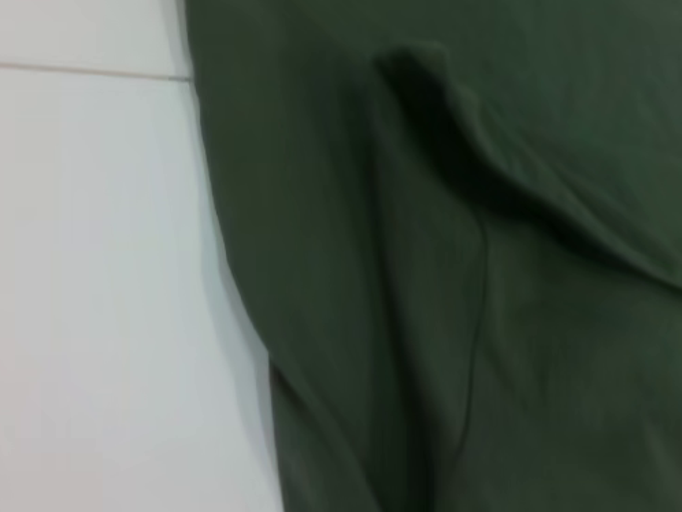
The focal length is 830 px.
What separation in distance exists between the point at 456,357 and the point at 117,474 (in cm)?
10.9

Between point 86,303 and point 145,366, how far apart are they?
0.026 meters

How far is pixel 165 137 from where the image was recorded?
285mm

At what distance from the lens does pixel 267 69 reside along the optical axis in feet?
1.022

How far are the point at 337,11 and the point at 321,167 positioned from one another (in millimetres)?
79

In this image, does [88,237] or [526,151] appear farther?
[526,151]

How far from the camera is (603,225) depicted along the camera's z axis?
33.7 cm

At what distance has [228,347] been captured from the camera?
10.17 inches

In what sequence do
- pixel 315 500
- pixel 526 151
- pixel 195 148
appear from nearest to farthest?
pixel 315 500 < pixel 195 148 < pixel 526 151

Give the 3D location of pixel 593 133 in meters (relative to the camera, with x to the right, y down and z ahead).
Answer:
(0.110, -0.054, 0.362)

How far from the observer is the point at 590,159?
35.3 centimetres

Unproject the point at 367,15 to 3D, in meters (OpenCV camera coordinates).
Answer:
(0.011, -0.100, 0.345)

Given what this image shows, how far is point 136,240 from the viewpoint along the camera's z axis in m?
0.264

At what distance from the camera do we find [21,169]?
26.0 cm

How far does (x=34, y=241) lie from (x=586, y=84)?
0.816 feet

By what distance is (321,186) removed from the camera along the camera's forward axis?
29.5cm

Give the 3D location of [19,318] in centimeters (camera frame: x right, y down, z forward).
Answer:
(-9.0, 1.8, 23.9)

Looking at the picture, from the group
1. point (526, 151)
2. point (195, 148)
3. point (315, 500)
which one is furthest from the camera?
point (526, 151)

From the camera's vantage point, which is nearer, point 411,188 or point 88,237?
point 88,237

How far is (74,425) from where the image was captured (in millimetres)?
232

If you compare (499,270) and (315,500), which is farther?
(499,270)

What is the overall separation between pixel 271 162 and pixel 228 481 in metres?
0.110

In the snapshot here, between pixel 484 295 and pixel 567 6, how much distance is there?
177 mm
